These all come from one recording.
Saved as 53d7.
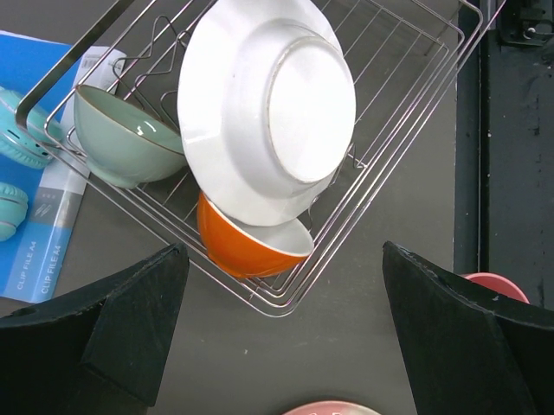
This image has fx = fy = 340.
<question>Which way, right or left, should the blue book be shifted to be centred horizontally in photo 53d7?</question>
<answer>right</answer>
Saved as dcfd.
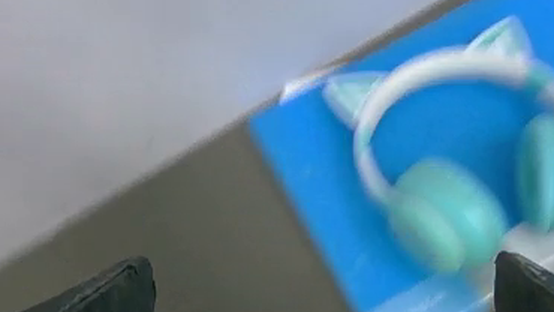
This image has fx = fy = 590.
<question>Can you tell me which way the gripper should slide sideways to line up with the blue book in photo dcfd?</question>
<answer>right</answer>
